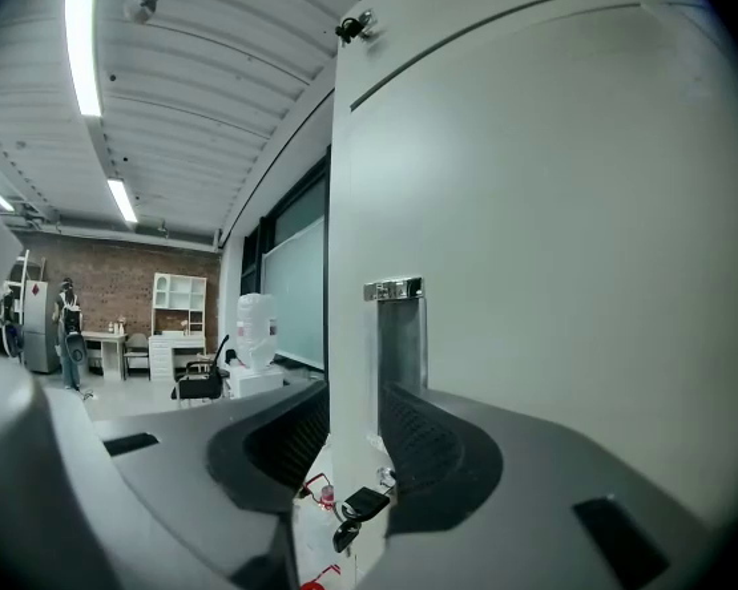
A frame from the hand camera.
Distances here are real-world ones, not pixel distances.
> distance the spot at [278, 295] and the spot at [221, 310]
200 centimeters
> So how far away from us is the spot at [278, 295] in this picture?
219 centimeters
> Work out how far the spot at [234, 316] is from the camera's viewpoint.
310 centimeters
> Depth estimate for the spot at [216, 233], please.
344 centimeters
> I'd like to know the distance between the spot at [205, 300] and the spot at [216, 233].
144 centimeters
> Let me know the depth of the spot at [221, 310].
320 centimeters
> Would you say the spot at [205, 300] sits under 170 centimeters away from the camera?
nope
